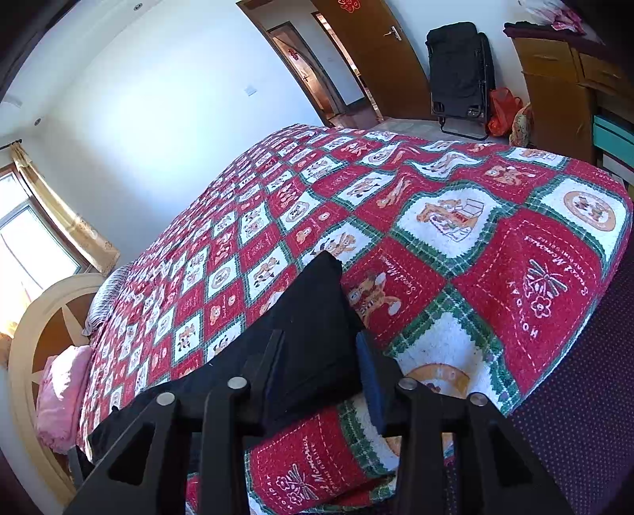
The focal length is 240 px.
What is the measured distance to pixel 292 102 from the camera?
220.8 cm

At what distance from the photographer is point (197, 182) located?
2.123 meters

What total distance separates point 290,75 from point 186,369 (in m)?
2.891

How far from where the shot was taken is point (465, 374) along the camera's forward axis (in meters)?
0.099

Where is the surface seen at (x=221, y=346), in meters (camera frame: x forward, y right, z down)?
(0.324, -0.142, 0.107)

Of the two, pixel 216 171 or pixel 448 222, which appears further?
pixel 216 171

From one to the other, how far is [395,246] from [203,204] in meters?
1.131

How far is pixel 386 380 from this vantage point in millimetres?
78

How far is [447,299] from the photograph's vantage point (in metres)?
0.131

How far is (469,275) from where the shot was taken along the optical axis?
13.0 centimetres

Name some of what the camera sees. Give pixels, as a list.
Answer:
- pants (312, 309)
- pink pillow (63, 396)
- wooden dresser (555, 79)
- black folding chair (459, 67)

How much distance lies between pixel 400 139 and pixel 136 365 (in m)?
0.834

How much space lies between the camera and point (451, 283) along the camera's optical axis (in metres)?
0.135

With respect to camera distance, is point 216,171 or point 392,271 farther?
point 216,171

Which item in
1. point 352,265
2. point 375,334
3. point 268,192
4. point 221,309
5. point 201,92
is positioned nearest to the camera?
point 375,334

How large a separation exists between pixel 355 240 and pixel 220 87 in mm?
2615

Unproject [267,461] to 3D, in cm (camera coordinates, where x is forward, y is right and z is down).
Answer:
(14.2, -4.0, 14.4)

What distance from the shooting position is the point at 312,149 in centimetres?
70.4
